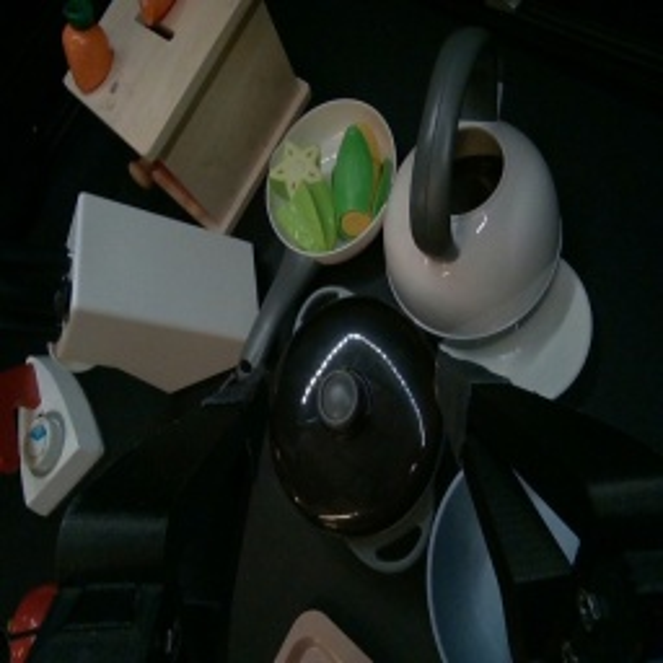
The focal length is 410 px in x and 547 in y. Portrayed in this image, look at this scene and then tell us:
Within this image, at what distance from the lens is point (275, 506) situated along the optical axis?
12.71 inches

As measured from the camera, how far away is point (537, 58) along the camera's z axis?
1.125ft

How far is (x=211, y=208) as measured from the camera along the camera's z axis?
0.386 metres

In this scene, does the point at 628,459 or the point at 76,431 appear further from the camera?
the point at 76,431

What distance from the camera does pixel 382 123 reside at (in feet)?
1.117

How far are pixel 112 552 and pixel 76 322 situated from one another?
0.783 ft

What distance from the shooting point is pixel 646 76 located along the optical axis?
0.293 metres

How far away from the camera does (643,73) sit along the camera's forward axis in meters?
0.293

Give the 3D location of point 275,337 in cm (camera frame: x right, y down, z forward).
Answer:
(-4.7, 0.5, 32.8)

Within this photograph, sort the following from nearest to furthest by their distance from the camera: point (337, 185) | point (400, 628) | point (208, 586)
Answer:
1. point (208, 586)
2. point (400, 628)
3. point (337, 185)

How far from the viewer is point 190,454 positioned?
89 millimetres

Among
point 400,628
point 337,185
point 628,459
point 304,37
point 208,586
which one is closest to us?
point 628,459

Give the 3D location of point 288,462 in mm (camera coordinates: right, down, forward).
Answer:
(-28, 61, 250)

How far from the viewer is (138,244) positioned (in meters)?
0.298

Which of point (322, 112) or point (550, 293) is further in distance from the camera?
point (322, 112)

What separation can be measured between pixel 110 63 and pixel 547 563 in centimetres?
43.1

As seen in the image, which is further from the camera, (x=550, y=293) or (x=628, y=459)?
(x=550, y=293)

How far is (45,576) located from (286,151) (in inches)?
15.08

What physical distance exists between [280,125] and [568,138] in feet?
0.841

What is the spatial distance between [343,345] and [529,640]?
0.171 metres

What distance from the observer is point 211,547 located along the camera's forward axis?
0.107m

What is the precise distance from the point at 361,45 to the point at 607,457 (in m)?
0.414

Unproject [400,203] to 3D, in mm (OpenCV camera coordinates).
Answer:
(46, -65, 280)
